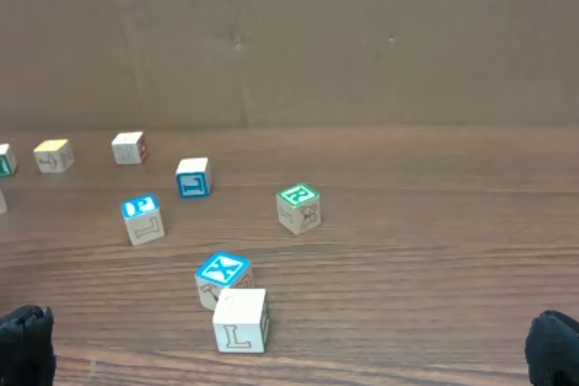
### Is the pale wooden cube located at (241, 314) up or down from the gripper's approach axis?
down

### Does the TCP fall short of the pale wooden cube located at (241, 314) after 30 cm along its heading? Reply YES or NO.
NO

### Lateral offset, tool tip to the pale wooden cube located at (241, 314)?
left by 4.0 cm

